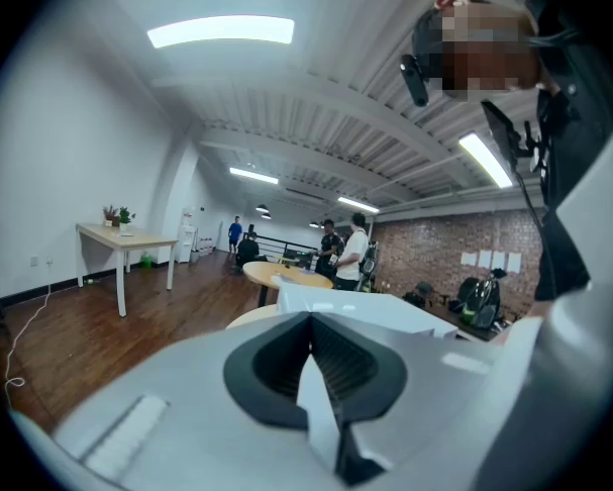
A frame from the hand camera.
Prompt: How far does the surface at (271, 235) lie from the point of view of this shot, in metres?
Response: 4.53 meters.

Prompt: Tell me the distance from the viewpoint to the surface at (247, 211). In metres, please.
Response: 4.33 meters.

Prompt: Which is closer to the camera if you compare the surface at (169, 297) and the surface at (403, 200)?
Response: The surface at (169, 297).

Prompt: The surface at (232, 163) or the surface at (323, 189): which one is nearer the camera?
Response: The surface at (232, 163).

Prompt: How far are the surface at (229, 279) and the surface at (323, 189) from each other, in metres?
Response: 3.29 meters.

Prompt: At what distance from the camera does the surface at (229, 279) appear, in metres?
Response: 2.78 meters.

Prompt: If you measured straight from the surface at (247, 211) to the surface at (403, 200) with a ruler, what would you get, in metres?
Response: 4.12 meters.

